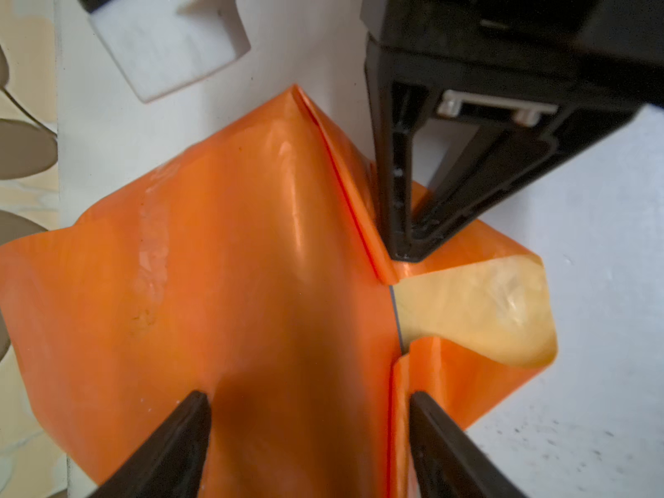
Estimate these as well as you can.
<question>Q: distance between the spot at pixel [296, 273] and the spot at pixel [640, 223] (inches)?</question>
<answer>Straight line: 4.6 in.</answer>
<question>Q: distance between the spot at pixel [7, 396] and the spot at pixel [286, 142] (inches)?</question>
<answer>Straight line: 19.4 in.</answer>
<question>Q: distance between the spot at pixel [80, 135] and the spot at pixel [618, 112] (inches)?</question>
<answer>Straight line: 17.6 in.</answer>
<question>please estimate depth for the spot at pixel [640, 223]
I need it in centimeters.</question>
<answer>Depth: 10.3 cm.</answer>
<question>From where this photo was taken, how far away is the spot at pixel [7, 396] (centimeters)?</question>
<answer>About 31.0 cm from the camera.</answer>
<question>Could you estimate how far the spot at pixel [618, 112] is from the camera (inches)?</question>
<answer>Close to 2.7 in.</answer>
